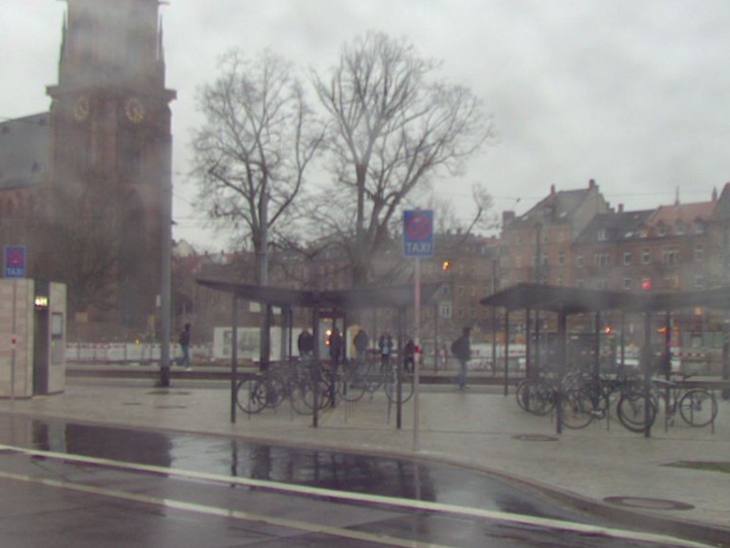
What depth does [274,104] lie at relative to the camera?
225ft

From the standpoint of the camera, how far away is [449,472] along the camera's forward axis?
1138cm

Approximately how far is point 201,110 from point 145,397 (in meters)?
42.2

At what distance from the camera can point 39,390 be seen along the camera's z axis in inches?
943

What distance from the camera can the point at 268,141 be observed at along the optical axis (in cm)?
6646

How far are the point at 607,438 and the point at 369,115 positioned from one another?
46634 mm

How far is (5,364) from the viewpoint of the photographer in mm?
22586

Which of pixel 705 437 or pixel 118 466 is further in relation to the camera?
pixel 705 437

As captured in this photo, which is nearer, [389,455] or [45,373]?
[389,455]

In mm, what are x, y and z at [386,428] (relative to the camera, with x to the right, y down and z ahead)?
(350, 2687, 17697)

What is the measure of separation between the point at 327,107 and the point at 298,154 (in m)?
4.12

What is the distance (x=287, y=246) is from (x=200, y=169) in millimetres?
7156

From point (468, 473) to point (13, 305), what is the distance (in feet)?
37.7

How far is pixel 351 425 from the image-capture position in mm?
18427

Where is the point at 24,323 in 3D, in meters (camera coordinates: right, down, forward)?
(-8.00, 1.12, 22.65)

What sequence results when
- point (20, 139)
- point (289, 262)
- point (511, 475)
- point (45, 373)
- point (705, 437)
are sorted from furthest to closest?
point (289, 262)
point (45, 373)
point (20, 139)
point (705, 437)
point (511, 475)

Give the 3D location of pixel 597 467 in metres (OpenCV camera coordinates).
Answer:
(2.90, 2.37, 12.68)

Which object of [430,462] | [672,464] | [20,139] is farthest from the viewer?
[20,139]

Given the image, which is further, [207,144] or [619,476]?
[207,144]

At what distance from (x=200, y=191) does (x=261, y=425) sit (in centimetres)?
4499

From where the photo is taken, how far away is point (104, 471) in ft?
37.4

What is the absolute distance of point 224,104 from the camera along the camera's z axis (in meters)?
65.0

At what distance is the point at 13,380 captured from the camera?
22596mm
